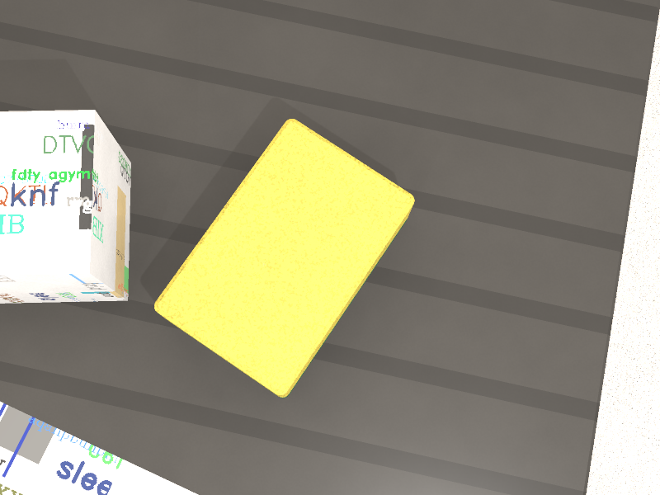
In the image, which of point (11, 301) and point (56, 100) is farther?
point (56, 100)

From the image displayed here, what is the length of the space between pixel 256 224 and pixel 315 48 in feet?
0.353

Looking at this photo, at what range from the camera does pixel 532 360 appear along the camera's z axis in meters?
0.410

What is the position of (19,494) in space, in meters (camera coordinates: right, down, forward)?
(-0.138, 0.110, 0.394)

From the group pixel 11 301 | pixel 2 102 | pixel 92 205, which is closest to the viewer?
pixel 92 205

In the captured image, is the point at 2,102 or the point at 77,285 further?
the point at 2,102

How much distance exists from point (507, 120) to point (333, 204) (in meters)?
0.106

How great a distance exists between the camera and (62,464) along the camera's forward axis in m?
0.397

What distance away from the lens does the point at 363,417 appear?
1.324 ft

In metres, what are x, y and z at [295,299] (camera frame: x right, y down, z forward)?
(-0.015, 0.022, 0.380)

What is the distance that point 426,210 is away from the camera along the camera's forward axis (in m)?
0.424

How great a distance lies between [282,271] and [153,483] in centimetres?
11.3

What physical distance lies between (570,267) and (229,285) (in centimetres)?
16.2

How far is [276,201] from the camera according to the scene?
389mm

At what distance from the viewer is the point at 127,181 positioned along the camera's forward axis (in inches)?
16.40

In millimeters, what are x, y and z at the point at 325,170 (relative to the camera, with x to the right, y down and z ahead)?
(-2, -34, 392)

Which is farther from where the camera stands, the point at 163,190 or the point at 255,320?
the point at 163,190

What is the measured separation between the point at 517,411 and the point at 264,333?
0.406 ft

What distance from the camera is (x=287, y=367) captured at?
37.4 centimetres

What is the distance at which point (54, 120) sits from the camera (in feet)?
1.162

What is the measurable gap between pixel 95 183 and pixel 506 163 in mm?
195

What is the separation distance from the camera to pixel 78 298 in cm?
40.2

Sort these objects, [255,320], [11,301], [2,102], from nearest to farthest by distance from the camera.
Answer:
[255,320], [11,301], [2,102]
